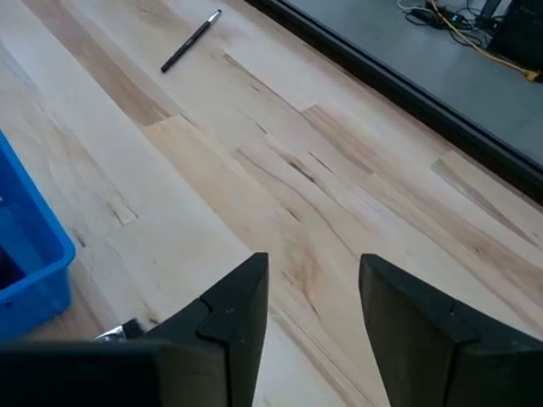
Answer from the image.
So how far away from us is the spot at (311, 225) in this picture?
26.7cm or so.
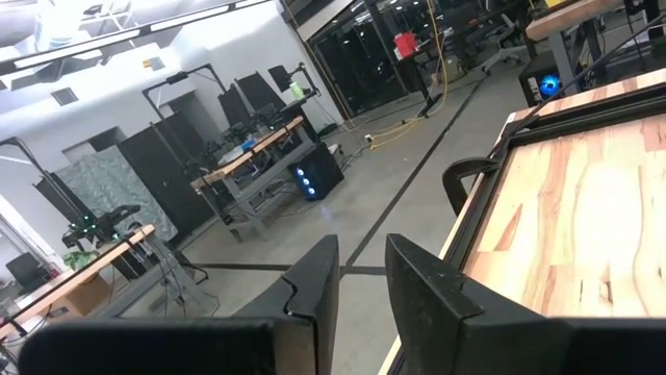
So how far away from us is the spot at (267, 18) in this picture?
527.7cm or so.
